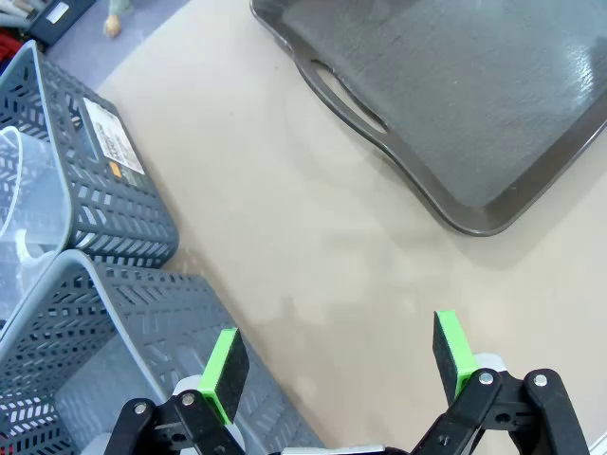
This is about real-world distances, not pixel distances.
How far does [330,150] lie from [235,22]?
0.565 ft

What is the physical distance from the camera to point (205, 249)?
273mm

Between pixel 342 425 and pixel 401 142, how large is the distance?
216 mm

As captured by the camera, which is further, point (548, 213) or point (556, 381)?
point (548, 213)

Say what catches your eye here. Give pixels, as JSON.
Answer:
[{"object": "clear beaker", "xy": [19, 181]}]

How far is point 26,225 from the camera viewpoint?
19.8 cm

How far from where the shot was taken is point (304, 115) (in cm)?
26.4

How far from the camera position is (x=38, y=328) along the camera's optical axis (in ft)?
0.59

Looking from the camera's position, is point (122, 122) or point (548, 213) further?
point (122, 122)

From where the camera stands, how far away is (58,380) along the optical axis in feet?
0.91

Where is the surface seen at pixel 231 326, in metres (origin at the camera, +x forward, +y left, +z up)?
(0.250, 0.056, -0.071)

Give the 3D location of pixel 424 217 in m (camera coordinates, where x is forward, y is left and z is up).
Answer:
(0.236, -0.084, 0.011)

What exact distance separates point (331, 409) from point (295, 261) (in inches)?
4.61

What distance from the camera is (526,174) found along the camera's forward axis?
214mm

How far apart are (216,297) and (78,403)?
22.9 centimetres

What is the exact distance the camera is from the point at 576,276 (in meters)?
0.20

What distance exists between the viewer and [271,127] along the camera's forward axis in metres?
0.27

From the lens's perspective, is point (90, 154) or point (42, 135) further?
point (42, 135)
